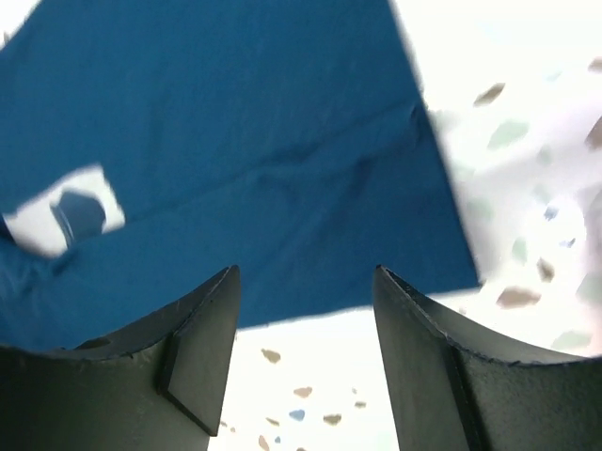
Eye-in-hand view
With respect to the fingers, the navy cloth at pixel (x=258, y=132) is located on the left.
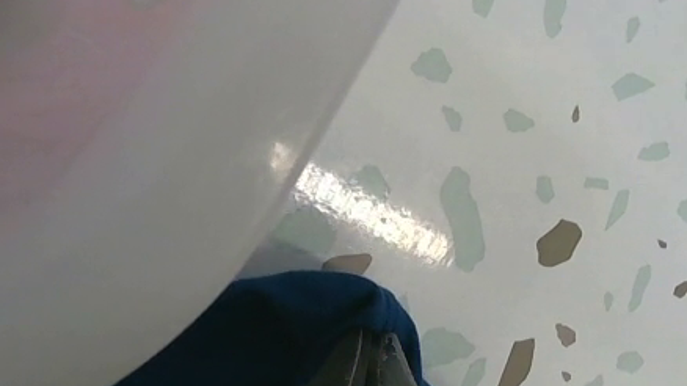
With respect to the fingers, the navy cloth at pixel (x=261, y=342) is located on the left.
